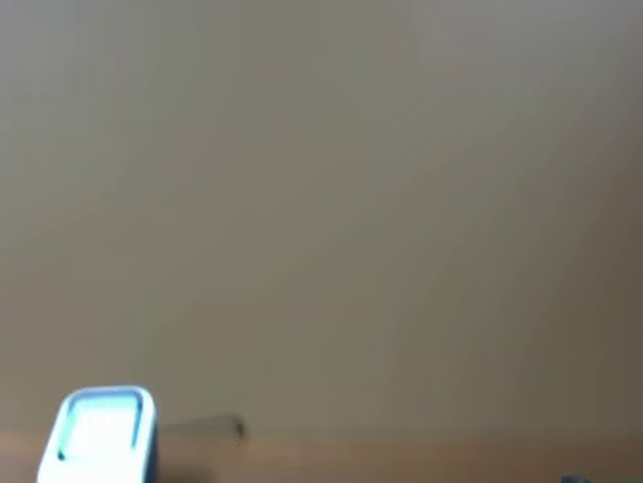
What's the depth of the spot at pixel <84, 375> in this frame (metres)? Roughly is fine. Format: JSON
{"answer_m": 0.67}
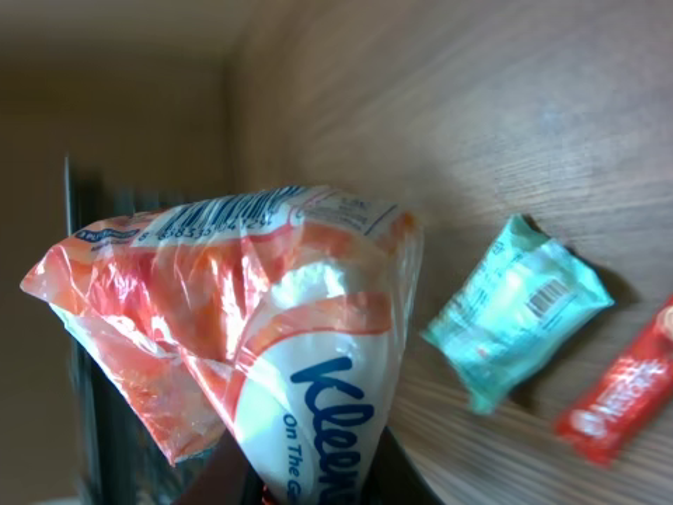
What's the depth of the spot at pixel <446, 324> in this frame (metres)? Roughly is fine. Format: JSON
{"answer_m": 0.34}
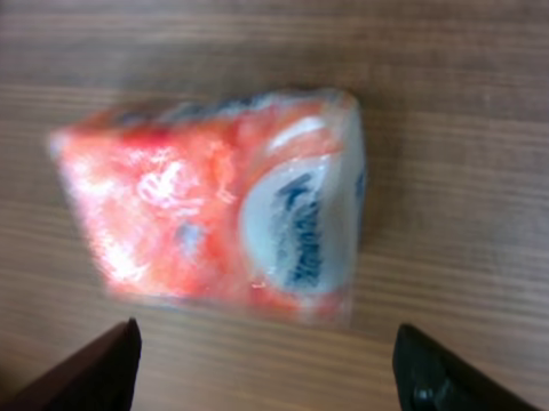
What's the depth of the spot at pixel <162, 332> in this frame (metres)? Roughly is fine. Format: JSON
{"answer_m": 0.16}
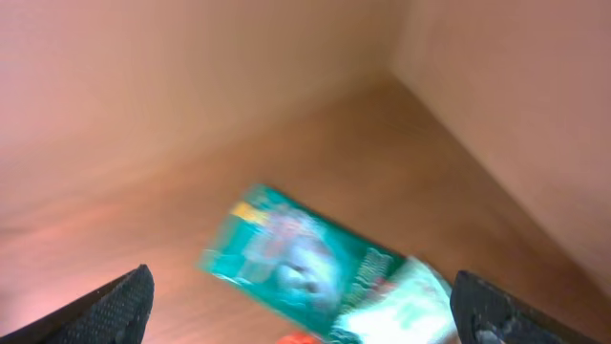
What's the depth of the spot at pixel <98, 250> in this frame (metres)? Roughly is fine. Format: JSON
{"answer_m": 0.42}
